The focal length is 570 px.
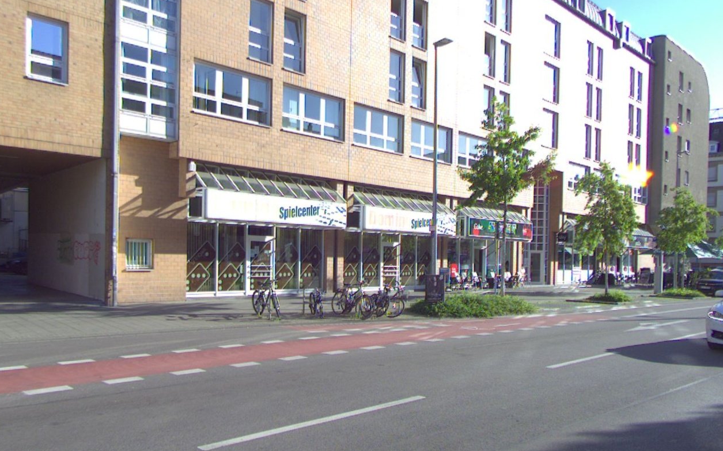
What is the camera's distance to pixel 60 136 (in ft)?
51.3

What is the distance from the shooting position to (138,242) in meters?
18.3

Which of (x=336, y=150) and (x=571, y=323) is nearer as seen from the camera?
(x=571, y=323)

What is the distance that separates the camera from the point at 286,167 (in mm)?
21734

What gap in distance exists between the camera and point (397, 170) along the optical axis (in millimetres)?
26563

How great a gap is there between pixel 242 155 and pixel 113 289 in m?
6.54

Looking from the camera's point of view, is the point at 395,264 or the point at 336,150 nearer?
the point at 336,150

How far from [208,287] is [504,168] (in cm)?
1125

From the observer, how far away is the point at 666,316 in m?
19.3

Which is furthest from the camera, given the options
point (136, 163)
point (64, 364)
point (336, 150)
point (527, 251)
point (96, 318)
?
point (527, 251)

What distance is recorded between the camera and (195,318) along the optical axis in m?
14.5

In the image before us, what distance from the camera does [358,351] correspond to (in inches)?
397

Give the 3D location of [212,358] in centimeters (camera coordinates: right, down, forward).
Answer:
(-240, 206, 892)

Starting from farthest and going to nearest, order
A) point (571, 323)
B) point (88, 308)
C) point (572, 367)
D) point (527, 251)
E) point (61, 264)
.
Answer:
point (527, 251), point (61, 264), point (571, 323), point (88, 308), point (572, 367)

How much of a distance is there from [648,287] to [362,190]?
75.7 ft

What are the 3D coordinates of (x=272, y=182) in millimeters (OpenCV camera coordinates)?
(-3364, -1543, 21328)

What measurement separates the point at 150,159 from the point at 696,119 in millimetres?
53207

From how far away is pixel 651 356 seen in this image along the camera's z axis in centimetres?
1026

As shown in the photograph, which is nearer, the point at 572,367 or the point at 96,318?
the point at 572,367

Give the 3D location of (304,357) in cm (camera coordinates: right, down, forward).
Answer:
(-94, 208, 923)

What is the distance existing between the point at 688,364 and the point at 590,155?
34346 millimetres

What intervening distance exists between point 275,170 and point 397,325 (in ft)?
32.2

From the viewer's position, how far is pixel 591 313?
20.2m
